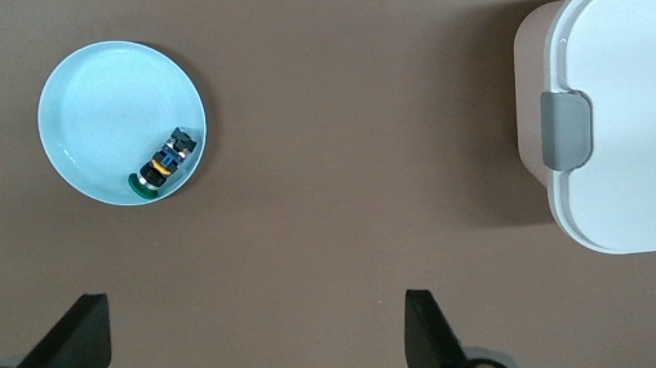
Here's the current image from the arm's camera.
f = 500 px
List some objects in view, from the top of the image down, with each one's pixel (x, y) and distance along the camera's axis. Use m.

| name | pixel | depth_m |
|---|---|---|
| light blue plate | [106, 107] | 0.562 |
| small toy figure | [147, 182] | 0.543 |

